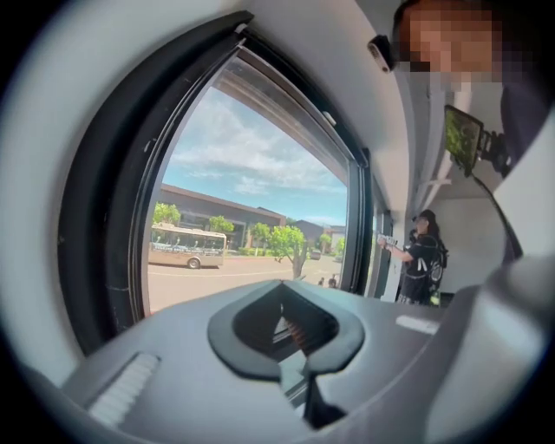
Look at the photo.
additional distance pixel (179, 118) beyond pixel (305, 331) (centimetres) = 11
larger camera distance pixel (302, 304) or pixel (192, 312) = pixel (302, 304)
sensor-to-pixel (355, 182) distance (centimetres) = 63
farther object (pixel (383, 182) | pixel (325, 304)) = pixel (383, 182)
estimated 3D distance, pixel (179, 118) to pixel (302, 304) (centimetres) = 36
